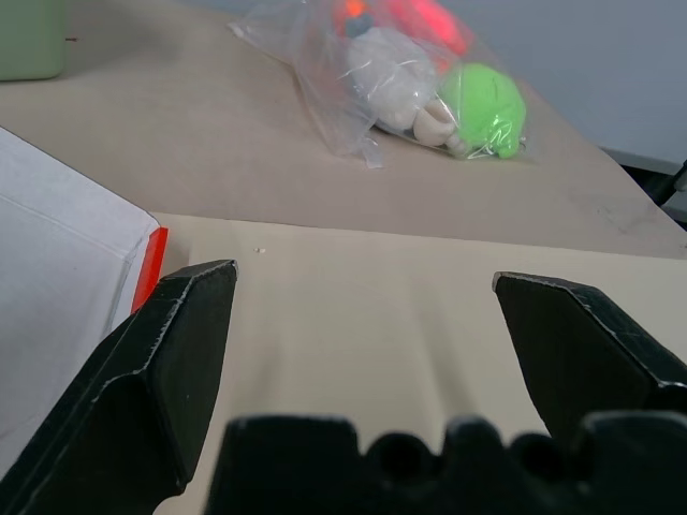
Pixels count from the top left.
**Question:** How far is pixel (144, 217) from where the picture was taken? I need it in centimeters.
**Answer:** around 18.9 cm

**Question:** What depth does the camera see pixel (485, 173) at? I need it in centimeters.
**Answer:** around 35.1 cm

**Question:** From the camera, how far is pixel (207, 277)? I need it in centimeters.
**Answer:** around 8.3 cm

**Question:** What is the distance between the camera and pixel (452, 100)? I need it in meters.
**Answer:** around 0.336 m

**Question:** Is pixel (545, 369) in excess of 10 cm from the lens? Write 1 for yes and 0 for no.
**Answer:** 0

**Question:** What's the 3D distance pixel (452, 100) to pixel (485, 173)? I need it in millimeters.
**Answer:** around 65 mm

